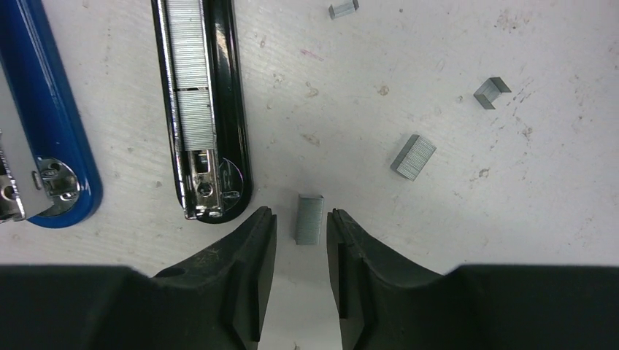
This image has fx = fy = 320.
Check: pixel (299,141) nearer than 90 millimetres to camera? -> No.
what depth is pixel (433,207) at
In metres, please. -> 0.182
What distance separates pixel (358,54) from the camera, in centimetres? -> 15.6
